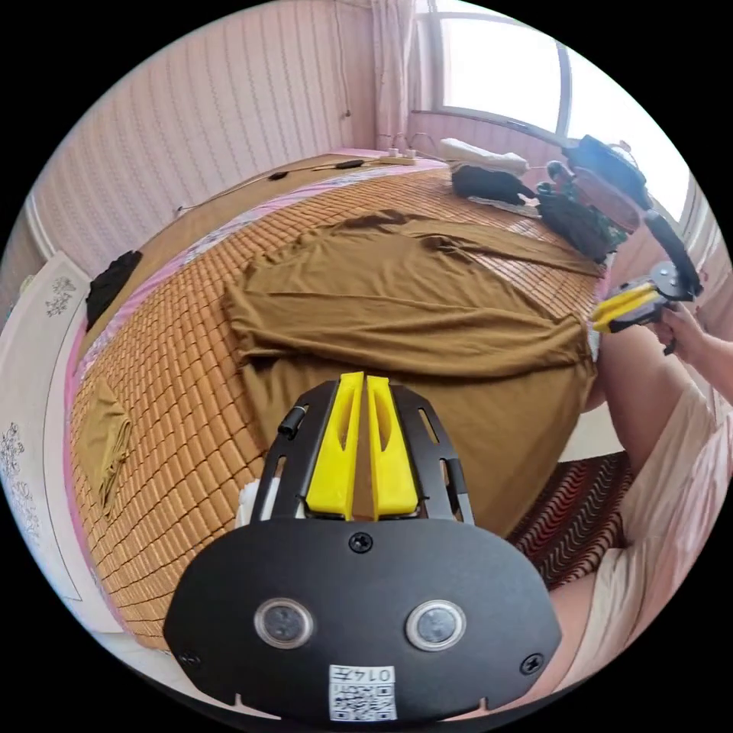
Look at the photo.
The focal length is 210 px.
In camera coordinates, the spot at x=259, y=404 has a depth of 9.6 inches.
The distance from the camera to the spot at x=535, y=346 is 10.1 inches.
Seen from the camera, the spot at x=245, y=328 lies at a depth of 11.7 inches.
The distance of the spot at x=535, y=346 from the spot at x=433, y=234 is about 12.0 inches.
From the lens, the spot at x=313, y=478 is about 2.6 inches away.
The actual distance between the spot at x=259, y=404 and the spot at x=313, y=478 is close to 8.3 inches.
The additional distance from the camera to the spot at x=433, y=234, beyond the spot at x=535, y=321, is 4.3 inches.
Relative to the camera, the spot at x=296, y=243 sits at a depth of 16.0 inches.
